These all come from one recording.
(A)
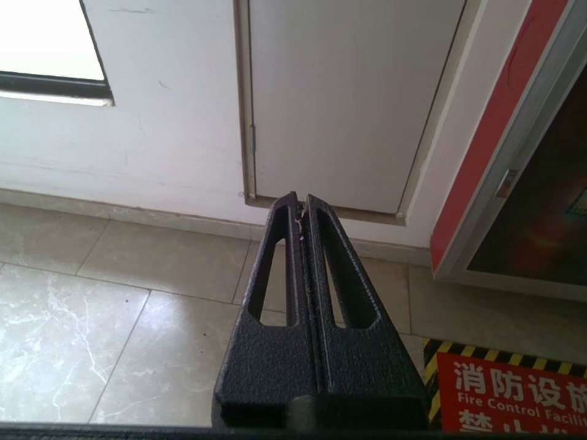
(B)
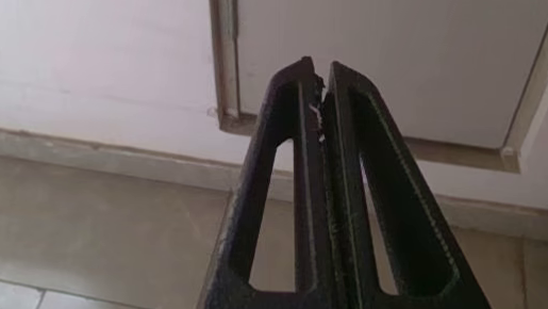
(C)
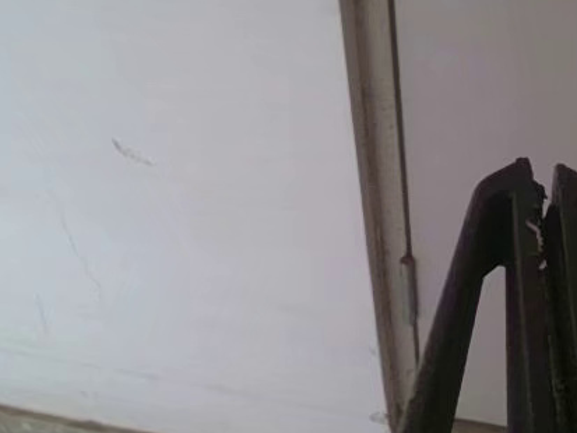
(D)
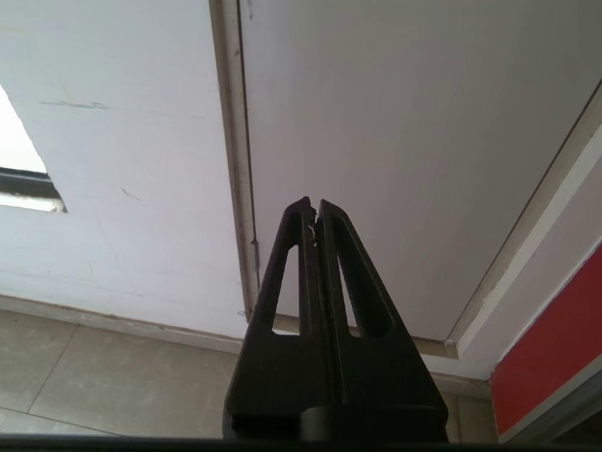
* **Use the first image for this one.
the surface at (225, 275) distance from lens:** 1.4 m
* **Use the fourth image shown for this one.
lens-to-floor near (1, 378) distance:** 1.1 m
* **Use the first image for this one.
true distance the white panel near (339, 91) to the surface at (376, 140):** 0.2 m
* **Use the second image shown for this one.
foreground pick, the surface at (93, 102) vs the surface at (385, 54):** the surface at (385, 54)
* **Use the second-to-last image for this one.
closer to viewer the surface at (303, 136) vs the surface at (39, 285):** the surface at (303, 136)
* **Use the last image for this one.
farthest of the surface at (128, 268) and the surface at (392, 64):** the surface at (128, 268)
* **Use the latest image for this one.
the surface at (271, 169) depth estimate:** 0.8 m
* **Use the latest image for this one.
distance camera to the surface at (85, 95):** 0.7 m
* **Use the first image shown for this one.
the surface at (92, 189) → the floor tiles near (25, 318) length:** 0.5 m
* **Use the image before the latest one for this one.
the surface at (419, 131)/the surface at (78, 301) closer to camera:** the surface at (419, 131)
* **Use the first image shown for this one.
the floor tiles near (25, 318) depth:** 1.2 m
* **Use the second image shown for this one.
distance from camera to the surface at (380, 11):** 1.1 m
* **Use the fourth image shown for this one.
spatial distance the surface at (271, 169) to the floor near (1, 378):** 1.1 m
